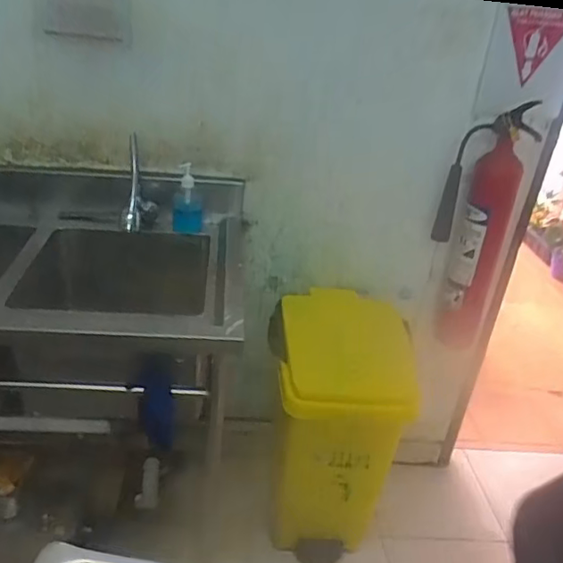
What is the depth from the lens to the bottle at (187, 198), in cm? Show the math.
Edge pixels: (189, 162), (187, 234)
Real span across the view: about 18.2 cm
Span in pixels = sqrt((189 - 187)^2 + (234 - 162)^2) = 72 px
Focal length: about 570 px
Depth = focal length * real span / span in pixels = 570 * 18.2 / 72 = 144.1 cm
